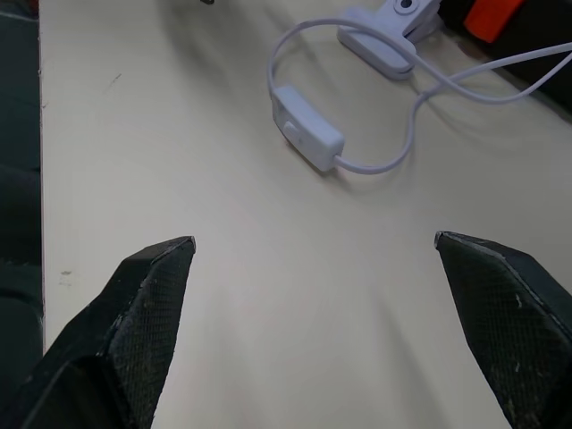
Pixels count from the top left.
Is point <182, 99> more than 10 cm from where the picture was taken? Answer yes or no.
yes
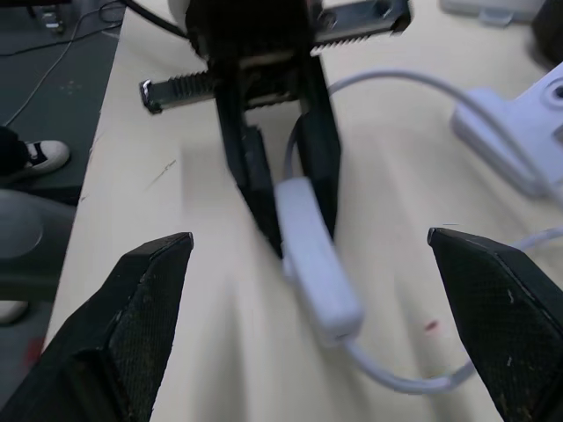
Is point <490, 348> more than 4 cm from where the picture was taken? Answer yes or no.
yes
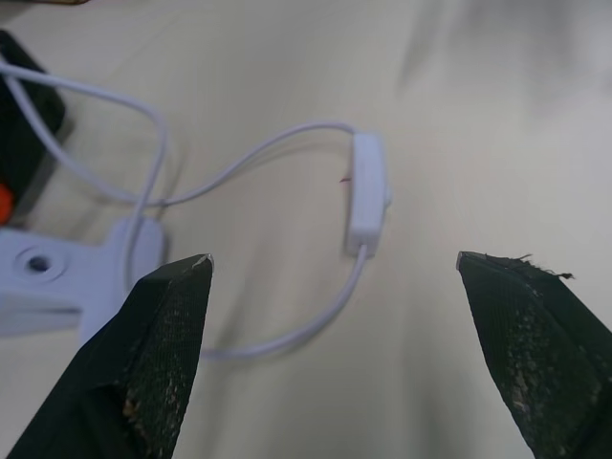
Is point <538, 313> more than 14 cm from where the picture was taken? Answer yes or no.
no
